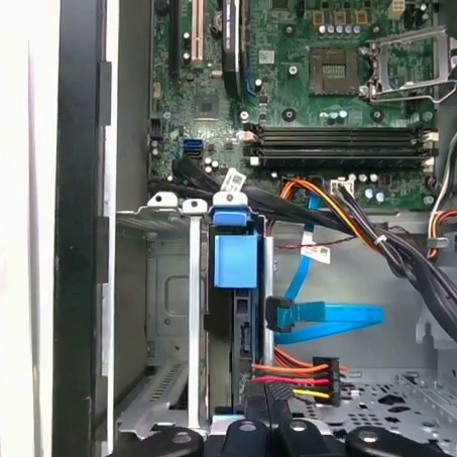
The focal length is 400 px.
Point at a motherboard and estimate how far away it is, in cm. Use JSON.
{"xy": [272, 90], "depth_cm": 34.4}
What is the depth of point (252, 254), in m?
0.200
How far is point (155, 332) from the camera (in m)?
0.354
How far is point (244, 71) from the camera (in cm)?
31.4
